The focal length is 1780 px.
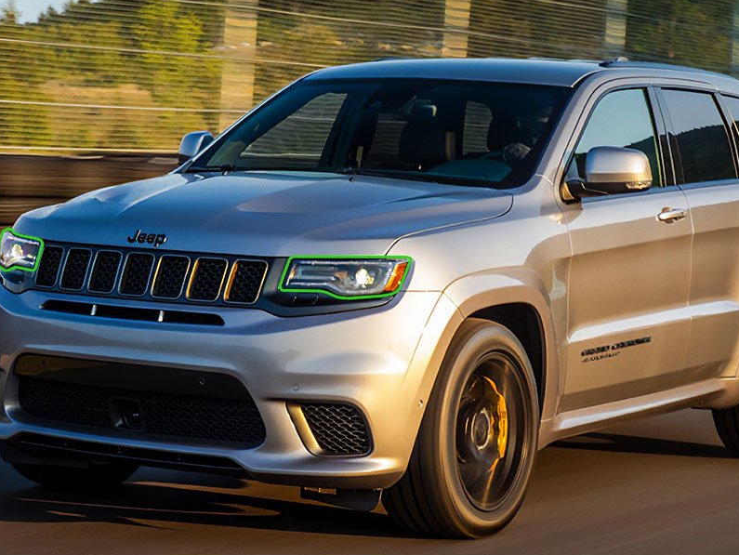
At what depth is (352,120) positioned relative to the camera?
747 cm

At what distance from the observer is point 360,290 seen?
5.81 m

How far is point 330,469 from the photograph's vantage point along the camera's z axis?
229 inches

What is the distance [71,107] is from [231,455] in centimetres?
923

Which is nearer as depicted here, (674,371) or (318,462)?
(318,462)

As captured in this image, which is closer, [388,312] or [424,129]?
[388,312]

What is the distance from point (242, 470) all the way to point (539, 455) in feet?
8.42

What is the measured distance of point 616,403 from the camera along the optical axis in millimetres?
7120

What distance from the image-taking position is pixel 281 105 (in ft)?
25.6

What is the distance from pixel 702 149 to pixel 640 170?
4.03 ft

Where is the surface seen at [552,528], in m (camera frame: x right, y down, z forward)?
(0.67, 0.92, 6.51)

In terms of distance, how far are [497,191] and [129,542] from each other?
6.03 feet

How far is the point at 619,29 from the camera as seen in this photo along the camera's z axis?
21.1 m

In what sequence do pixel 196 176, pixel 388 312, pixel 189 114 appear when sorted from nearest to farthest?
pixel 388 312 → pixel 196 176 → pixel 189 114

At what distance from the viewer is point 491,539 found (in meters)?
6.26

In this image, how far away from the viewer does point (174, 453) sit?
5.85 metres

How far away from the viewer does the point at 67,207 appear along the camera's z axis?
251 inches

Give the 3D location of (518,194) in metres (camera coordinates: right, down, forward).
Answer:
(0.55, -0.30, 6.54)

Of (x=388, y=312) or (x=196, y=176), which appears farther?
(x=196, y=176)

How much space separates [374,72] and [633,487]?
208cm

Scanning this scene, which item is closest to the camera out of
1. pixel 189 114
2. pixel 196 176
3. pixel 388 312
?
pixel 388 312

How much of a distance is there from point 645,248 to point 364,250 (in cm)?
170

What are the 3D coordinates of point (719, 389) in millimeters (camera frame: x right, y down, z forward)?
(1534, 488, 7777)
